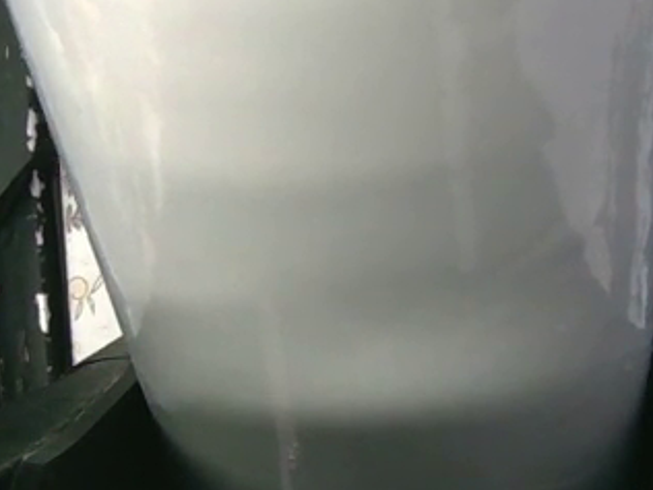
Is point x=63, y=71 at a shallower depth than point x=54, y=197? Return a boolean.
True

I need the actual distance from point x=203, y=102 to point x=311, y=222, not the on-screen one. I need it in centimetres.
Roughly 1.3 centimetres.

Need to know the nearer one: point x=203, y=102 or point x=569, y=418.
Point x=203, y=102.

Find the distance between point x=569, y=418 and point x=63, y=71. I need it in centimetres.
Roughly 5.9 centimetres.

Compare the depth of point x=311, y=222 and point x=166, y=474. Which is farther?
Point x=166, y=474.

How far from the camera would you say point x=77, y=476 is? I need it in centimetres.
Roughly 9.0 centimetres.

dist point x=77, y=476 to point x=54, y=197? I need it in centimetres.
Roughly 28.0 centimetres.

